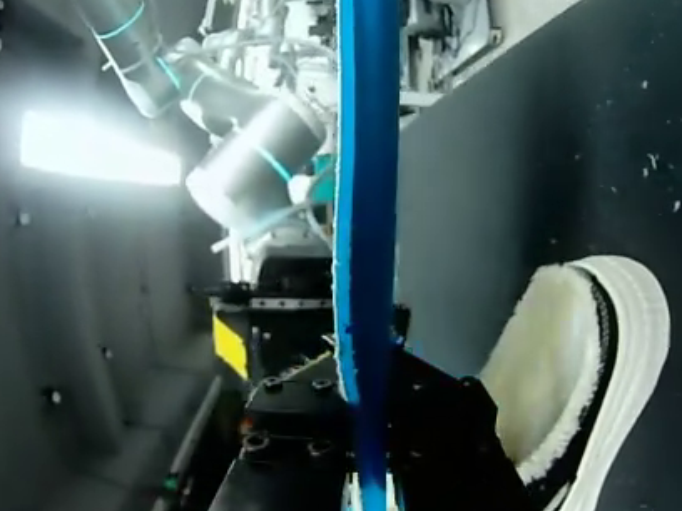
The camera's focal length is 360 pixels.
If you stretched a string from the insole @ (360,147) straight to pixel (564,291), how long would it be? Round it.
12 cm
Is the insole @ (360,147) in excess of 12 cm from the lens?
No
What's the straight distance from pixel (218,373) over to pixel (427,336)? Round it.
500 cm
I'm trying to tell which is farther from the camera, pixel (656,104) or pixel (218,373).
Pixel (218,373)
